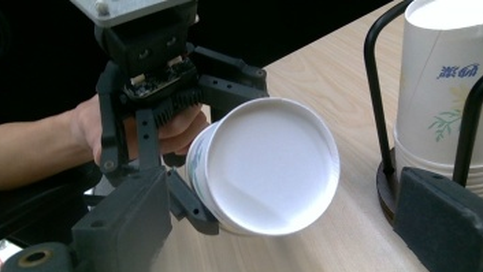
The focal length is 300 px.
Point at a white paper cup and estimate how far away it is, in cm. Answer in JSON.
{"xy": [263, 164], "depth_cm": 11.6}
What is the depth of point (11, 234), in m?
0.37
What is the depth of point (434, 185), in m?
0.08
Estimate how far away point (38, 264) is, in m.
0.06
